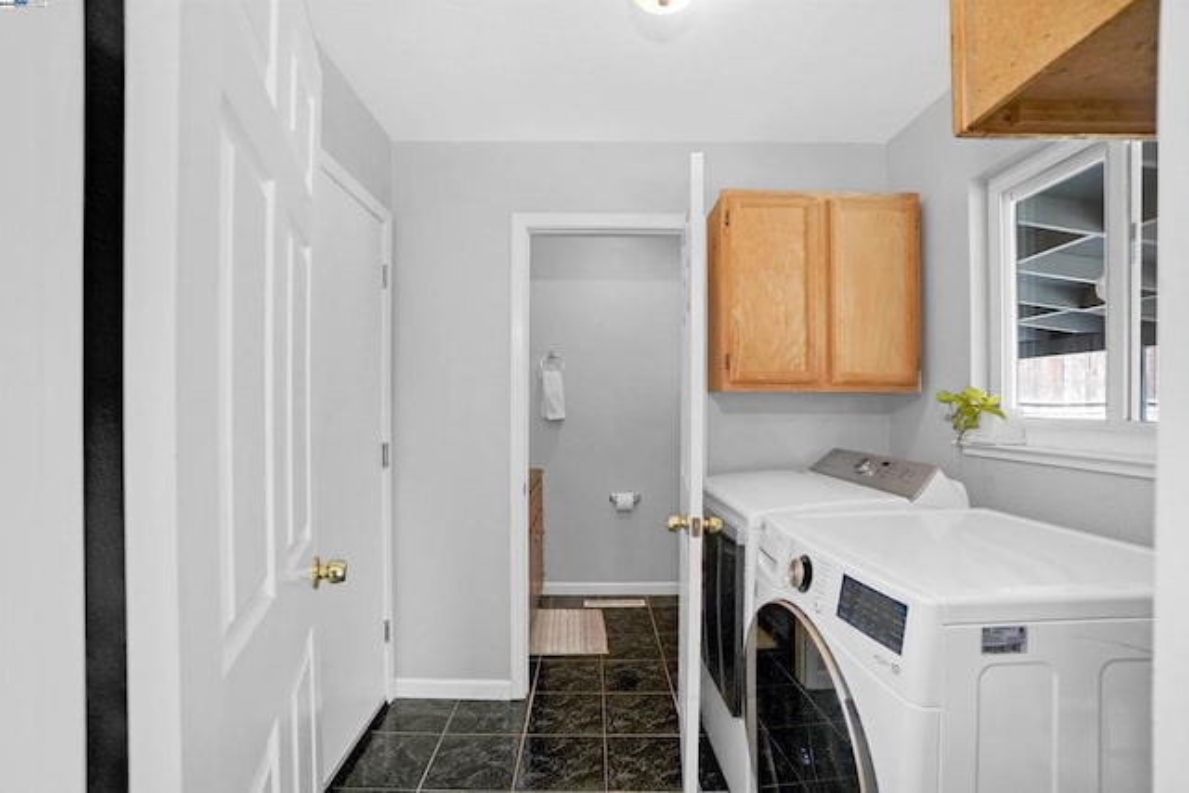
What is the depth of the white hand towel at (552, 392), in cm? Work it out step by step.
Opposite edges: (553, 369), (552, 421)
Physical size ≈ 33.3 cm
Size in pixels = √((553 − 552)² + (421 − 369)²) = 52 px
Focal length ≈ 620 px
Distance = focal length × physical size / size in pixels = 620 × 33.3 / 52 = 397.0 cm
